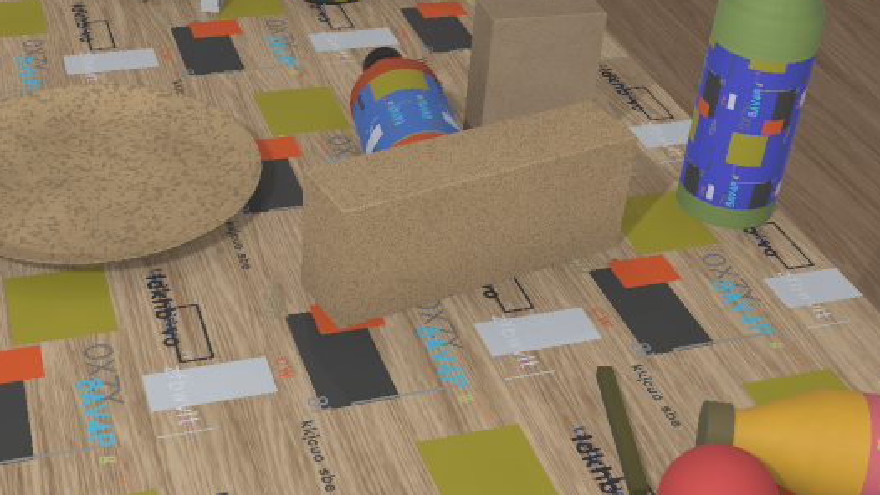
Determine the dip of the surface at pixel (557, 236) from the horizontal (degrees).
90 deg.
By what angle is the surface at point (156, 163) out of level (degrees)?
0 deg.
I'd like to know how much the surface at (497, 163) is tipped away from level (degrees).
2 deg.
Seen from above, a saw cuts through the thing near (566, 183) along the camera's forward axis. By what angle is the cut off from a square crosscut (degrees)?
31 deg.
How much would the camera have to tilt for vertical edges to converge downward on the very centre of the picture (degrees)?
55 deg.
